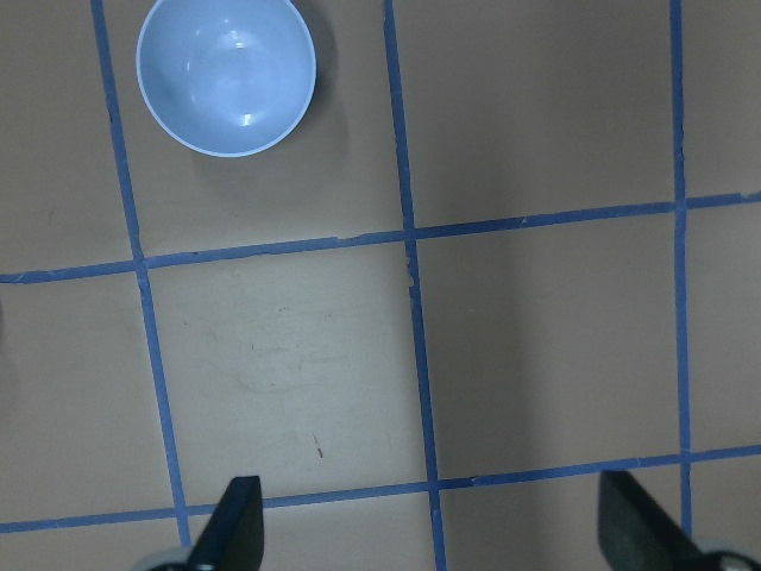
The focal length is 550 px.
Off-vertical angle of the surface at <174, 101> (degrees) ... 28
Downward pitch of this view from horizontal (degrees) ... 82
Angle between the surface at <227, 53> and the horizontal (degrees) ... 10
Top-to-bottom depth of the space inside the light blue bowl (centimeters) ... 4.8
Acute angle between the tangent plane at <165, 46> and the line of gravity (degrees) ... 29
